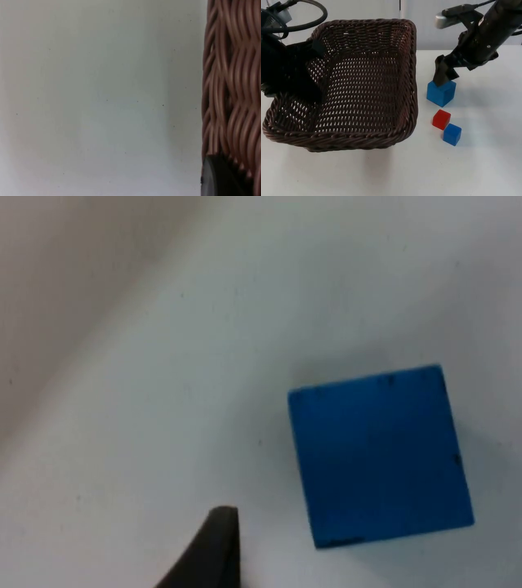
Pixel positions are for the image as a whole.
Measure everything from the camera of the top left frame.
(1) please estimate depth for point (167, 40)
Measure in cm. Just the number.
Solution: 27.1
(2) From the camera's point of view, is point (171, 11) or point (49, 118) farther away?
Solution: point (171, 11)
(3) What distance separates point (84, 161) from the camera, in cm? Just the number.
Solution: 24.1
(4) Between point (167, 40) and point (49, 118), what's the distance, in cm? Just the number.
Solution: 14.2
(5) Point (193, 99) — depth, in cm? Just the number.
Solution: 28.8
